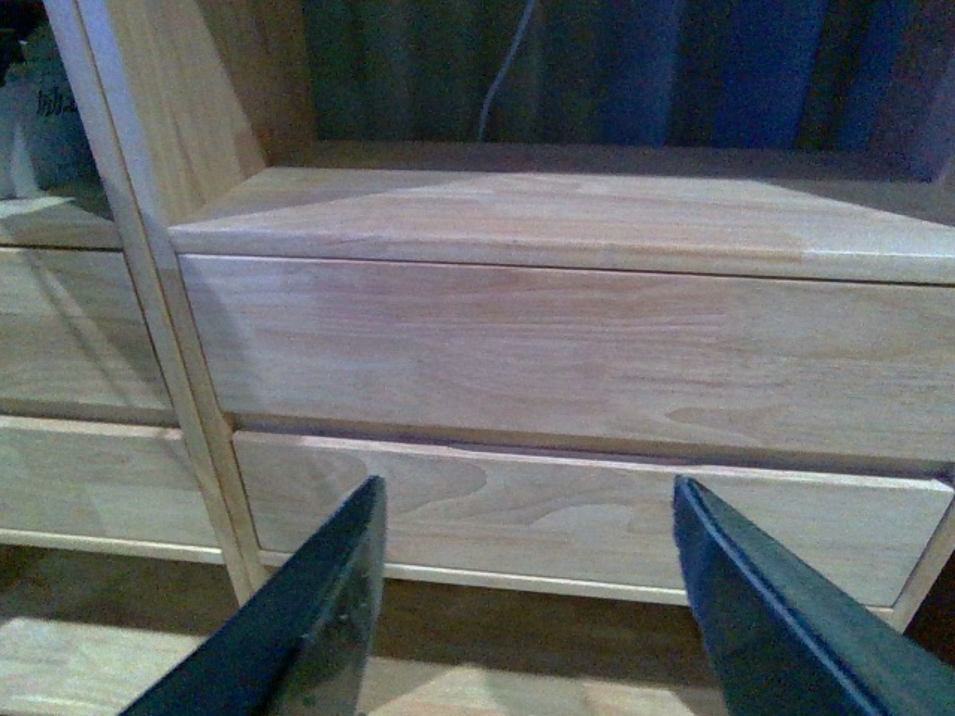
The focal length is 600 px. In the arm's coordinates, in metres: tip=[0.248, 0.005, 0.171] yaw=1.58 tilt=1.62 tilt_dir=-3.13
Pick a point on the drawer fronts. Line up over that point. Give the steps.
Drawer fronts: pixel (567, 351)
Where the gripper would land: (522, 711)
Offset right in the image ≈ 0.048 m
Offset up in the image ≈ 0.276 m
Image right, in the arm's axes = (cos(yaw), sin(yaw)) = (cos(1.58), sin(1.58)) = (-0.009, 1.000)
Image up, in the arm's axes = (-sin(yaw), cos(yaw)) = (-1.000, -0.009)
Move = offset right × image right + offset up × image up = 0.048 × (-0.009, 1.000) + 0.276 × (-1.000, -0.009) = (-0.276, 0.046) m
Target = tip + move = (0.248, 0.005) + (-0.276, 0.046) = (-0.028, 0.051) m
Distance to move = √((-0.276)² + 0.046²) = 0.280 m
Lined up already (within 0.02 m)? 0.280 ≥ 0.02, so no
